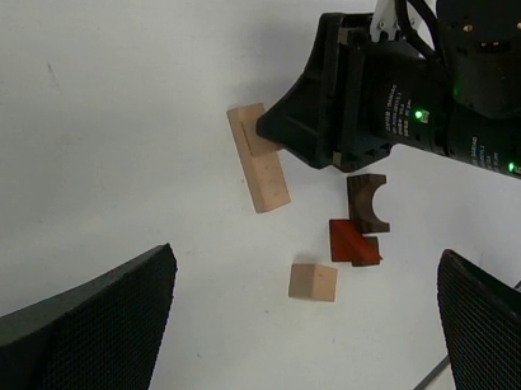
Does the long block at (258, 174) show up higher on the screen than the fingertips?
yes
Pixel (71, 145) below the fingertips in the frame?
no
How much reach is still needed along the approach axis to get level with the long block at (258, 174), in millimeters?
approximately 194 millimeters
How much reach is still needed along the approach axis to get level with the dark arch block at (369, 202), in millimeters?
approximately 243 millimeters
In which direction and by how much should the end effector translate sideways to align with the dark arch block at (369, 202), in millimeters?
51 millimeters to the right
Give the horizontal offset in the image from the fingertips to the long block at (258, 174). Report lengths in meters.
0.049 meters to the left
